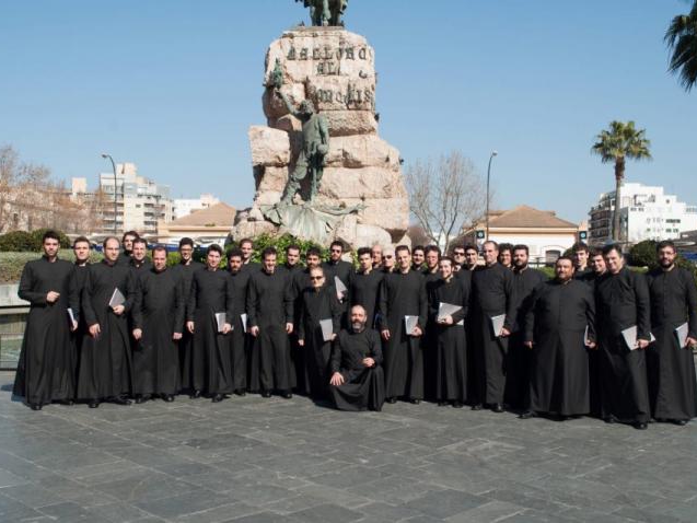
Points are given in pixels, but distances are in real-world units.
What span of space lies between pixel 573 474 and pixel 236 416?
3444 mm

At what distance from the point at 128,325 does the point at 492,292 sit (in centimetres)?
417

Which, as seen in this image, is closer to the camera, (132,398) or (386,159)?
(132,398)

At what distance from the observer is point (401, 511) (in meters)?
4.32

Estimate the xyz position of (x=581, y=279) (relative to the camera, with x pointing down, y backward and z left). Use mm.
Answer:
(195, -7545, -2520)

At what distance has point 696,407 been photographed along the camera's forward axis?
6943 millimetres

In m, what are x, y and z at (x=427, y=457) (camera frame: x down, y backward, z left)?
(1.56, -5.55, -0.63)

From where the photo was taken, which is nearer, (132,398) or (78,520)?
(78,520)

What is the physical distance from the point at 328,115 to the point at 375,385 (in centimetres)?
905

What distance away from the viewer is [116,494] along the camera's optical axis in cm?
463

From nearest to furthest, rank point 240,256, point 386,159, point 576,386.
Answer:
point 576,386
point 240,256
point 386,159

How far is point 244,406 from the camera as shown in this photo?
770 cm

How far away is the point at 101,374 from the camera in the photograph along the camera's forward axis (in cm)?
776

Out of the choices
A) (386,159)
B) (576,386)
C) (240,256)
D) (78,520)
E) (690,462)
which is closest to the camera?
(78,520)

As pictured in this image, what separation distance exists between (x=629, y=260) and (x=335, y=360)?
16065 mm

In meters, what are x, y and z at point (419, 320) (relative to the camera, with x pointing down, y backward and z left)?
(0.67, -8.04, -0.82)

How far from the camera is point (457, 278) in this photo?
798 centimetres

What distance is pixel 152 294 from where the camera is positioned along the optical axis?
319 inches

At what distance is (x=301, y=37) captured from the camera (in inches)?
608

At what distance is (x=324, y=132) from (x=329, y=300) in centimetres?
692

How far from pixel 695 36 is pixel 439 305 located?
675 inches

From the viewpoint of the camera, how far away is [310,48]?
15352 mm

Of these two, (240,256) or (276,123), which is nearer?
(240,256)
